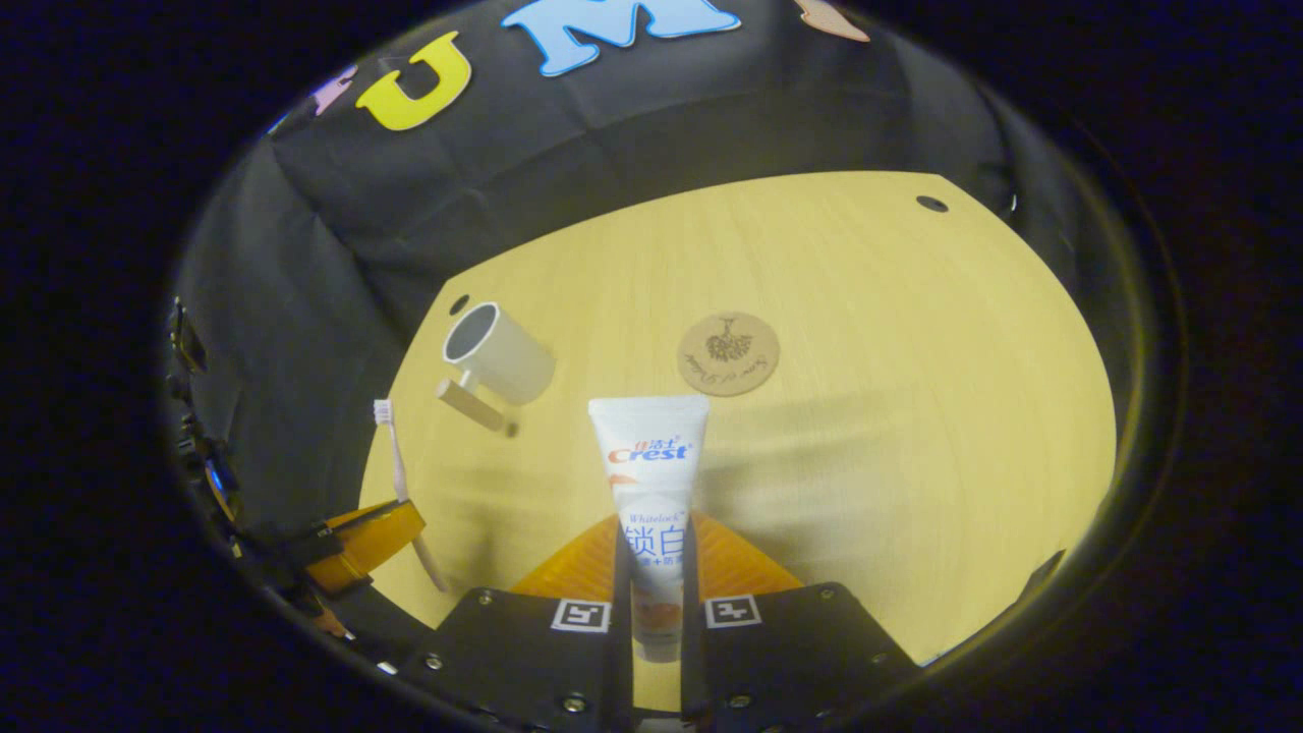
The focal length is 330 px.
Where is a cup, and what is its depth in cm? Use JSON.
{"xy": [495, 352], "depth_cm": 27.1}
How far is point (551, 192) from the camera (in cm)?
57.0
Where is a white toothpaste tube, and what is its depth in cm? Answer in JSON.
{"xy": [648, 429], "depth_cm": 11.2}
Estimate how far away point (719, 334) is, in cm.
30.7
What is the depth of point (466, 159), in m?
0.47
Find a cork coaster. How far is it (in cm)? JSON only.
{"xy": [730, 342], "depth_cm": 29.9}
